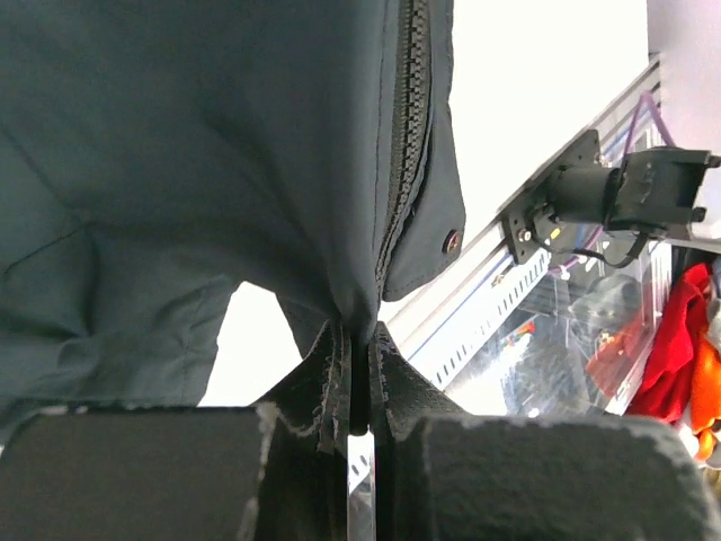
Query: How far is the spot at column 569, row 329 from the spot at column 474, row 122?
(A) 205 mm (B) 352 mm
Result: B
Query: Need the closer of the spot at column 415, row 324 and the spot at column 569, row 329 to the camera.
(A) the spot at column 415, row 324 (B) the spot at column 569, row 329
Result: A
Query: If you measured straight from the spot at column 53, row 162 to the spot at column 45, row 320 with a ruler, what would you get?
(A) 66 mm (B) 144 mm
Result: A
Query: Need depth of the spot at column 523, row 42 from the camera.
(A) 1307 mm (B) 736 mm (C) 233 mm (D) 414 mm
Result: D
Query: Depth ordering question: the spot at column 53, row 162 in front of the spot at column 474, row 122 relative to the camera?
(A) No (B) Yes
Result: B
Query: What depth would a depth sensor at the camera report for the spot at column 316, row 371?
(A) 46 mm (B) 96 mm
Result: B
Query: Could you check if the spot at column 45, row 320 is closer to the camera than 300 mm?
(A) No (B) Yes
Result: B
